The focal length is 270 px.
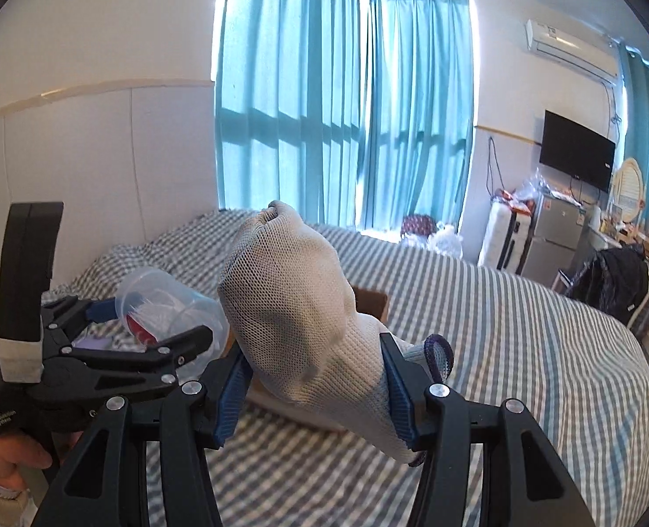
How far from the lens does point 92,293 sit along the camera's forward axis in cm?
46.0

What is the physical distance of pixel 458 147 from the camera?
1.93 m

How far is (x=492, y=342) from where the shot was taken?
40.5 centimetres

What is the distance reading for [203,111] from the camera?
77.1 cm

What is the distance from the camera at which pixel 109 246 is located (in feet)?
1.98

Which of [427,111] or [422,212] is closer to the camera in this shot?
[427,111]

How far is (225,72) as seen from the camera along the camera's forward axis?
2.739ft

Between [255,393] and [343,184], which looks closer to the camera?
[255,393]

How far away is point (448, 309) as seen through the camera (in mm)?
503

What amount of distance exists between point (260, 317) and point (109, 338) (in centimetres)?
49.9

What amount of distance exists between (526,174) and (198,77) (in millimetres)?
2215

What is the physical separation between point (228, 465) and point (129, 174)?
2.510ft

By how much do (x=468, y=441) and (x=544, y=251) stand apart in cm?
205.3

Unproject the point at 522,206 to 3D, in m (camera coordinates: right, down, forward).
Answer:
(1.375, -0.399, 1.487)

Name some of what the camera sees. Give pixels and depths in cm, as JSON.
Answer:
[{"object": "box", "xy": [373, 301], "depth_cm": 40.4}, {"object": "sock", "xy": [298, 319], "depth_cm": 8.7}]

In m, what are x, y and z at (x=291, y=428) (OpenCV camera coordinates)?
(-0.043, 0.221, 0.314)

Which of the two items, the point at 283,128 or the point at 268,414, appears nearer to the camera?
the point at 268,414

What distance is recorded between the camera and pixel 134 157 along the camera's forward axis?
0.60 m
